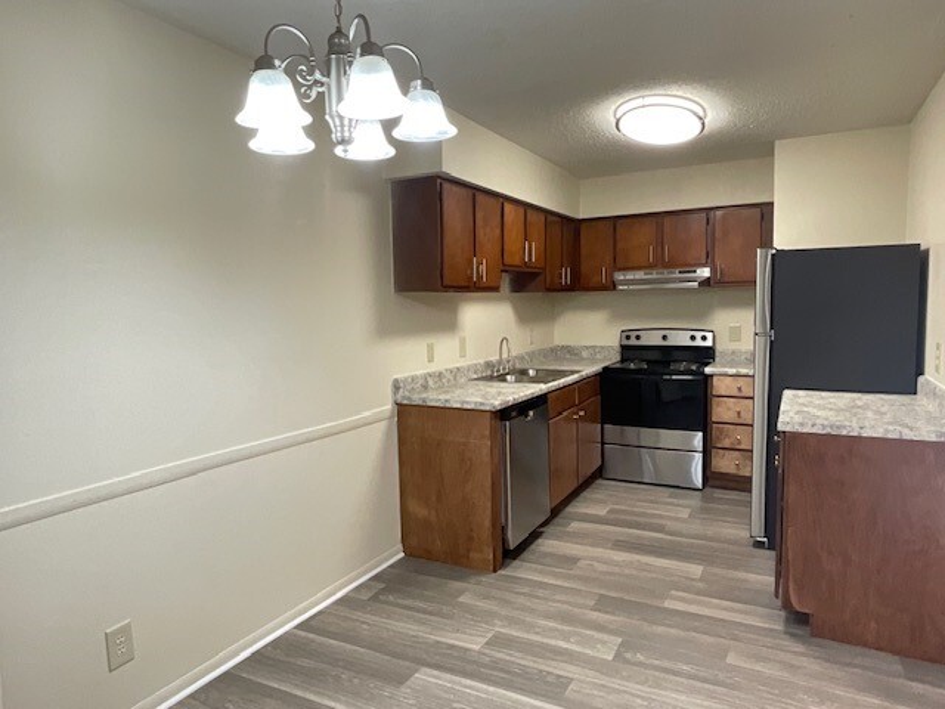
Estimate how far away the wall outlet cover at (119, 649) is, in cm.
199.8
